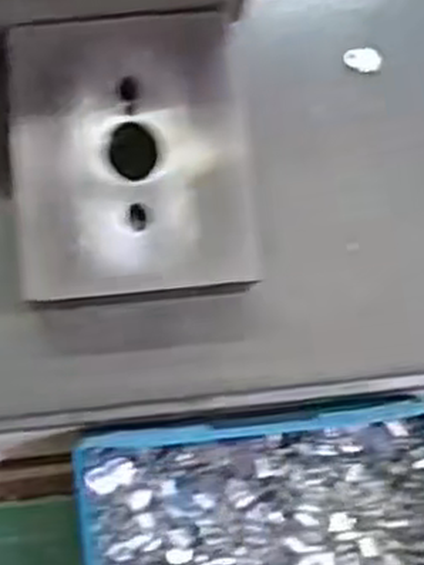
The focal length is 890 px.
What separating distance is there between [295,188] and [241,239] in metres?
0.034

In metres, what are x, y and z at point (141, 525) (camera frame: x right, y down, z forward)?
(-0.023, 0.077, 0.287)

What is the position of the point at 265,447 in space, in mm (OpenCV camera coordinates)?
(17, 53, 293)

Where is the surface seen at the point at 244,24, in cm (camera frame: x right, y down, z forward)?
(1.0, -8.3, 28.4)

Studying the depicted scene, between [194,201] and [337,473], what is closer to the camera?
[194,201]

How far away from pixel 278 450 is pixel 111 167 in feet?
0.355

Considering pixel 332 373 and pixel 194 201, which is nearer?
pixel 194 201

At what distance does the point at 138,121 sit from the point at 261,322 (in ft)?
0.239

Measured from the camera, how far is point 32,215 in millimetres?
245

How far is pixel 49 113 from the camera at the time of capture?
9.81 inches

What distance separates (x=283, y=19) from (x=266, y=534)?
0.546 feet

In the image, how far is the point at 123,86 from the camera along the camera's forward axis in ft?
0.835

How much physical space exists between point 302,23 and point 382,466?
145 millimetres

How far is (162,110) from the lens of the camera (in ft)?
0.840

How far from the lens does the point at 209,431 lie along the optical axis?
28.9 centimetres

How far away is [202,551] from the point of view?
29.0cm

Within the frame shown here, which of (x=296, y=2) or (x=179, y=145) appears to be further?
(x=296, y=2)

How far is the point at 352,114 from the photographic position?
284 mm

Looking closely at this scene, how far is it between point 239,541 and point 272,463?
2.7 cm

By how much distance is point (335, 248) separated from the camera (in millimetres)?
280

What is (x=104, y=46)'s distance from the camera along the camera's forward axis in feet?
0.832
